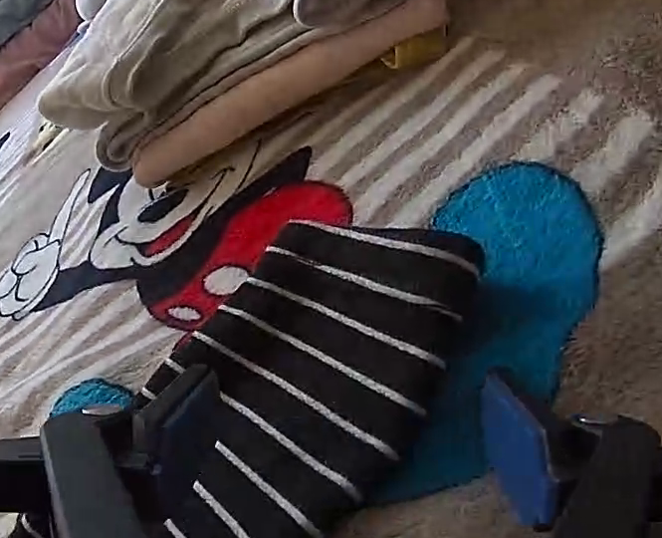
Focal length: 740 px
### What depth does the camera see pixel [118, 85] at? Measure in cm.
Its depth is about 32.2 cm.

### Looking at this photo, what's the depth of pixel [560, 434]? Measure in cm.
9.2 cm, roughly.

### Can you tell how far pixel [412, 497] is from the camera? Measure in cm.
Looks like 14.5 cm.

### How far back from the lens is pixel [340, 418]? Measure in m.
Close to 0.150 m.

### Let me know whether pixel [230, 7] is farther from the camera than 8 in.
yes

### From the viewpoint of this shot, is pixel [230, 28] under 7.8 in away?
no

